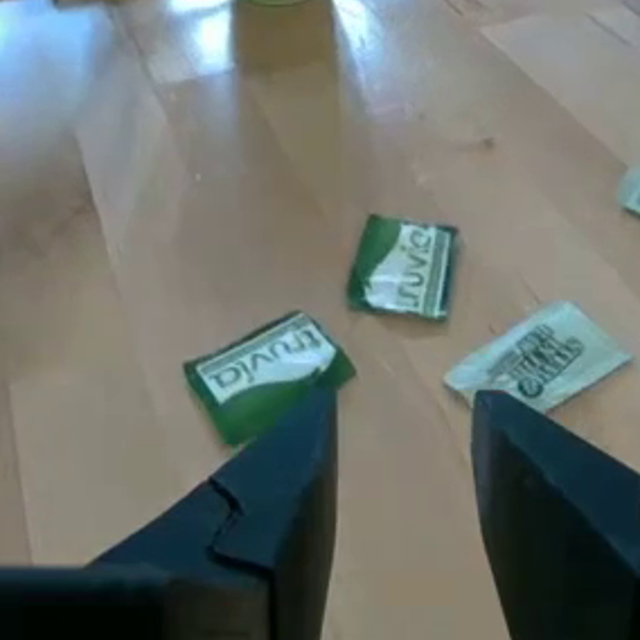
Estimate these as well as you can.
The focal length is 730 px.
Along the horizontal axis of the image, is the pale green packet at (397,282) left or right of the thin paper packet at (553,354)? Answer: left
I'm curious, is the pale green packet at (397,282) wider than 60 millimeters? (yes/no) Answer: no
